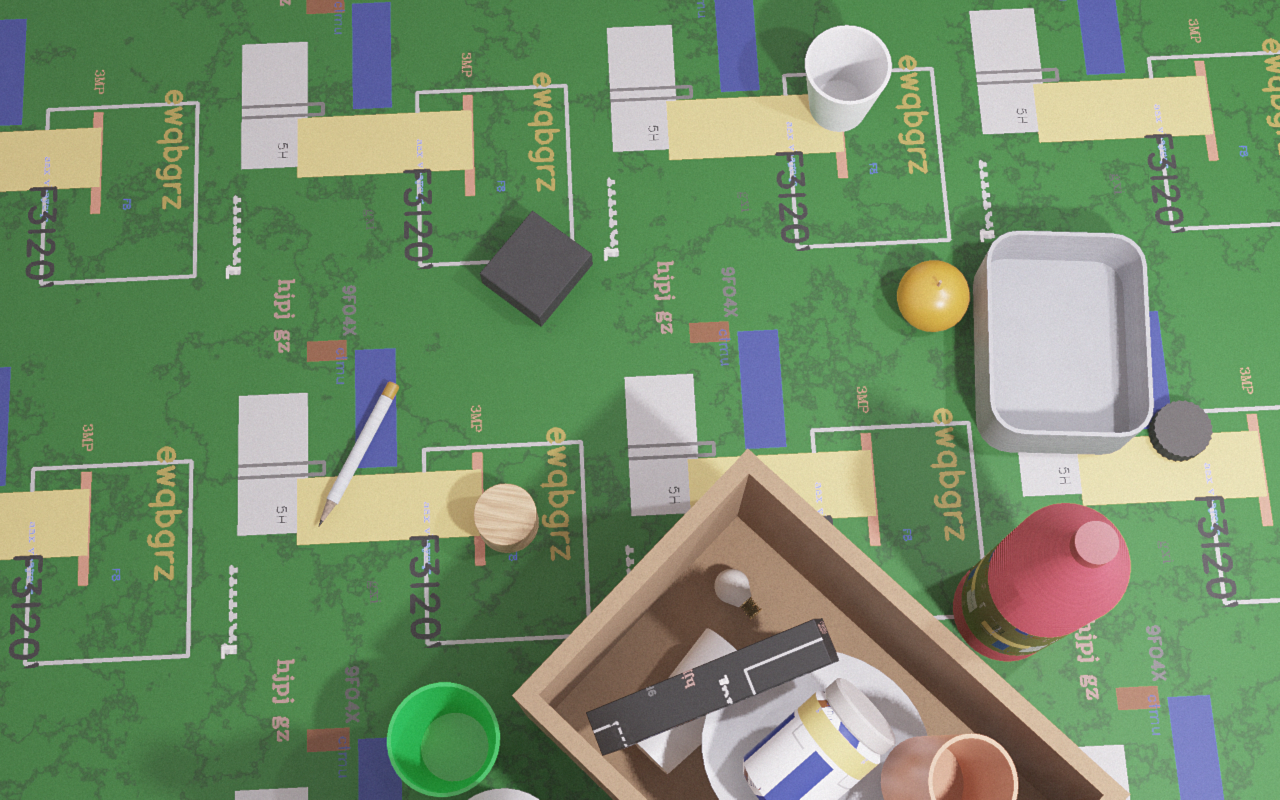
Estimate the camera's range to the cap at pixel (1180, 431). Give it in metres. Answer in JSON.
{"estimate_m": 1.50}
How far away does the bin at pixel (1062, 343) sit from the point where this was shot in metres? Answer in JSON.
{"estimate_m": 1.54}
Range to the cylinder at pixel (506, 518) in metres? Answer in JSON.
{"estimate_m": 1.46}
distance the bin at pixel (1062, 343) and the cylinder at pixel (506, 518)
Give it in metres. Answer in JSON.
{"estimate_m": 0.52}
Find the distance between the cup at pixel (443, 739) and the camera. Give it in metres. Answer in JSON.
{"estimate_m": 1.45}
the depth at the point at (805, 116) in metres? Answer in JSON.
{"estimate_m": 1.60}
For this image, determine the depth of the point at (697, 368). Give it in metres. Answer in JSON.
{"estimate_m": 1.54}
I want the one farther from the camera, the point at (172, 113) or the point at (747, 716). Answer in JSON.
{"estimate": "point at (172, 113)"}
